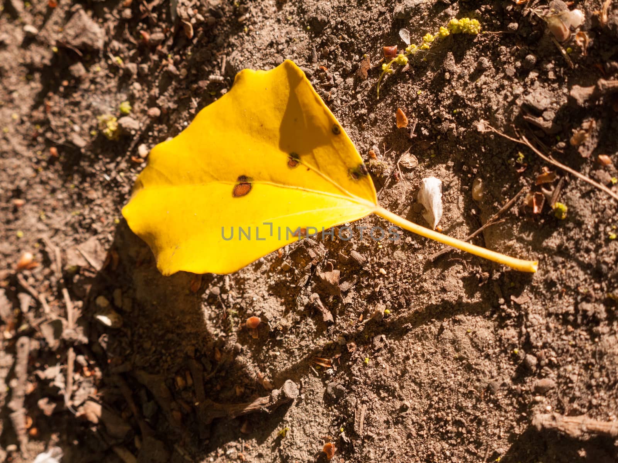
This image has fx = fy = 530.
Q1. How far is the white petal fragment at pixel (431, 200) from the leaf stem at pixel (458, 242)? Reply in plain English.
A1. Roughly 1.1 cm.

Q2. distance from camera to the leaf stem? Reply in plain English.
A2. I'd estimate 10.7 cm.

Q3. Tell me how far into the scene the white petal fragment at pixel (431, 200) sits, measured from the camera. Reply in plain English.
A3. It's roughly 11.1 cm from the lens.

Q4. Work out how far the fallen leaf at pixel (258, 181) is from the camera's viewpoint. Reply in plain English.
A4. Close to 11.3 cm.

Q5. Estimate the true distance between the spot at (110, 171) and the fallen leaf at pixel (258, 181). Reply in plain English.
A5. It's about 5.4 cm.

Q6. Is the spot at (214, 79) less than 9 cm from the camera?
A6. No

